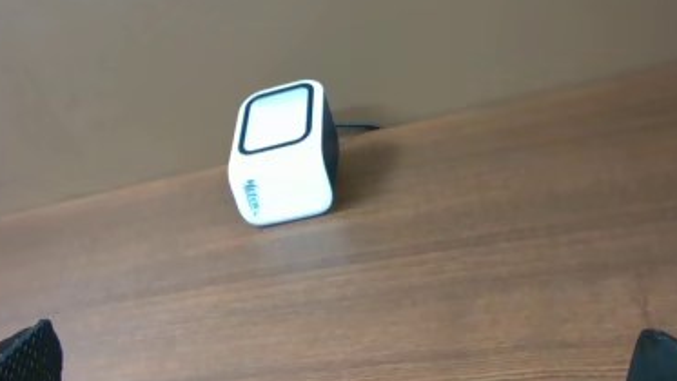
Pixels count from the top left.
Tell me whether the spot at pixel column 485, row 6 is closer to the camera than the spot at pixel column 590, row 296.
no
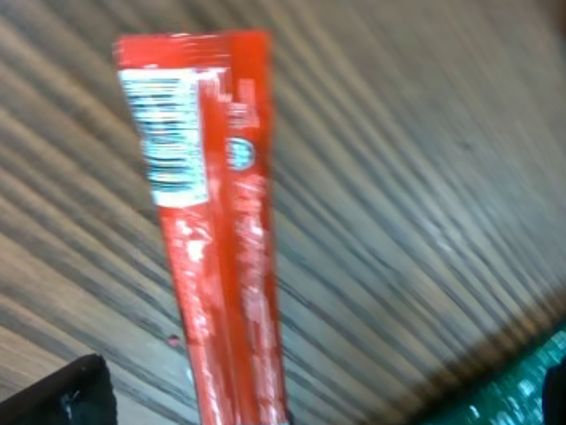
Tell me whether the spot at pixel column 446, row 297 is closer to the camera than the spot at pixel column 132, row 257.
no
